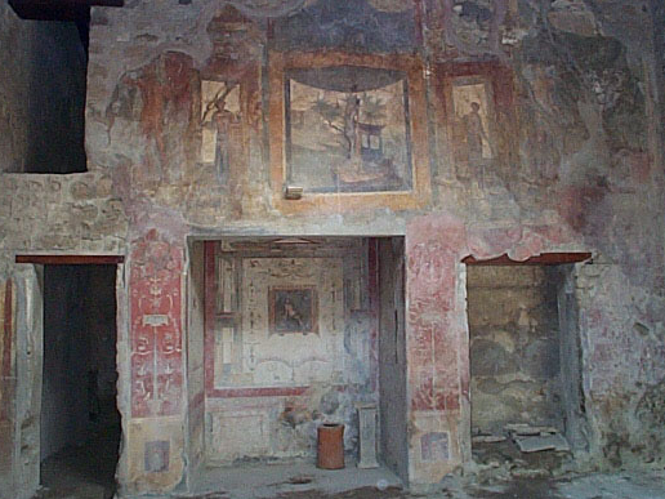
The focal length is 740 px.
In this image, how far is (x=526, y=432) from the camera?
751cm

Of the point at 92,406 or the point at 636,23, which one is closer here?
the point at 636,23

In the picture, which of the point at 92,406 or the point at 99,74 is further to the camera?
the point at 92,406

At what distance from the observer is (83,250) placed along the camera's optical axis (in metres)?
6.54

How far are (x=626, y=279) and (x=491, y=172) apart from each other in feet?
5.55

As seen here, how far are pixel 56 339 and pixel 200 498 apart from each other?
10.5 feet

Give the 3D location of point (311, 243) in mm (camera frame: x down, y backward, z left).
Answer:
(-72, -8235, 237)

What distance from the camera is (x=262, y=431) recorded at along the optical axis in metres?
8.00

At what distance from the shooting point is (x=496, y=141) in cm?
702

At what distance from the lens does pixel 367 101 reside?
695 cm

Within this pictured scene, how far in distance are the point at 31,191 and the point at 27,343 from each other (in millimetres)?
1344

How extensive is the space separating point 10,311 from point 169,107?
7.45 ft

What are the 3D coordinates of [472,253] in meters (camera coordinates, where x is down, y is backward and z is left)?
(0.04, -6.86, -1.30)

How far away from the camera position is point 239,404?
7.99 metres

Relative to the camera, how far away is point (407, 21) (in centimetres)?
706

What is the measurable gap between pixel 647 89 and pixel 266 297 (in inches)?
178

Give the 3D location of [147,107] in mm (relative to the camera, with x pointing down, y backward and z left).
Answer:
(-1295, -6730, 1689)

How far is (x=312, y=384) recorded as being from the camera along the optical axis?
817 centimetres

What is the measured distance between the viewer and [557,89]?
7172 millimetres

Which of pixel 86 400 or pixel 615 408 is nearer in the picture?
pixel 615 408

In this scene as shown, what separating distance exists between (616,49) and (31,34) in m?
5.81
